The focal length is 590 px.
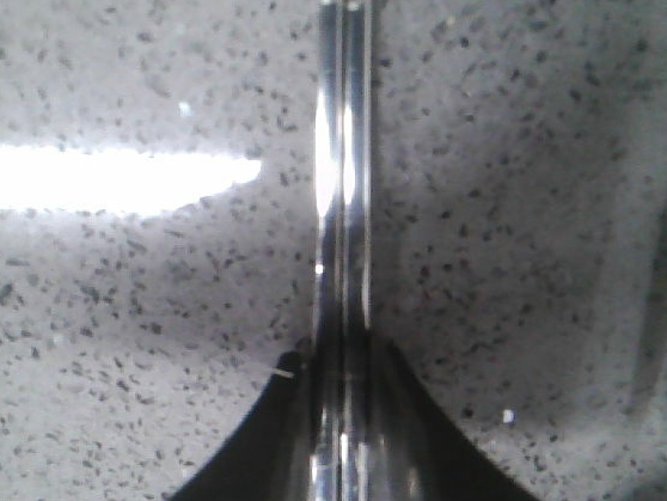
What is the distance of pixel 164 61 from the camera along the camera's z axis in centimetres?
10.4

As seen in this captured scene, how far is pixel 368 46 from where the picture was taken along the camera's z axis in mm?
103

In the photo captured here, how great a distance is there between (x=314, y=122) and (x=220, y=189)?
0.022 m

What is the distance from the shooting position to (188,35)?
0.102 metres

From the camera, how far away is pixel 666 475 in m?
0.136

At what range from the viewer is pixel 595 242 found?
11.6 cm

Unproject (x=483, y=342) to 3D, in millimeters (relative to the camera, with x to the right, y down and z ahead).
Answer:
(31, 19, 124)

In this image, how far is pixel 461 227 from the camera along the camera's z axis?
0.377 ft

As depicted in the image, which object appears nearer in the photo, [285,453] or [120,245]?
[285,453]

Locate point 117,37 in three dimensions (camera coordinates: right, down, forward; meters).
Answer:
(-0.037, -0.037, 0.102)

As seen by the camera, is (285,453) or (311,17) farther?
(311,17)

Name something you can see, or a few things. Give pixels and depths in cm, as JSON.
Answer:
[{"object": "speckled grey counter", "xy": [109, 344], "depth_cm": 12.3}]

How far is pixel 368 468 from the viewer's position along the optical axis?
0.132m

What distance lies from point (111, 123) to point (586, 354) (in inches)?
4.14

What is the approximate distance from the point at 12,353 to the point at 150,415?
0.102 feet

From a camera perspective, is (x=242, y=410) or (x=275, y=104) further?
(x=242, y=410)

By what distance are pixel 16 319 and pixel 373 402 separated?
7.4 cm

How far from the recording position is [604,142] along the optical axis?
109 mm
